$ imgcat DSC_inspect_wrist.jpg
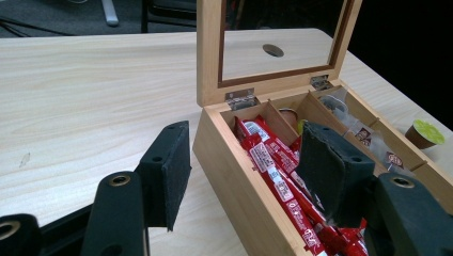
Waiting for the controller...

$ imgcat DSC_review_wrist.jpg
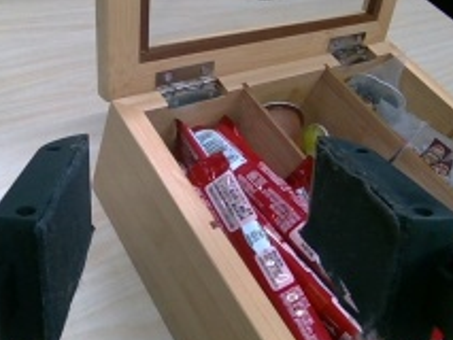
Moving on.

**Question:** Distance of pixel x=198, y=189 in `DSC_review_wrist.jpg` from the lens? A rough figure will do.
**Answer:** About 213 mm

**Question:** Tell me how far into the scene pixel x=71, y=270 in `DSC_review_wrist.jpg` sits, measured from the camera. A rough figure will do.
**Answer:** About 86 mm

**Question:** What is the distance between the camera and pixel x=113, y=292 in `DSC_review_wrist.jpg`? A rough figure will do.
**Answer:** About 240 mm

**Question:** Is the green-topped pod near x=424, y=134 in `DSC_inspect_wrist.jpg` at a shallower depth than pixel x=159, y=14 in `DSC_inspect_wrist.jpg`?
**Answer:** Yes

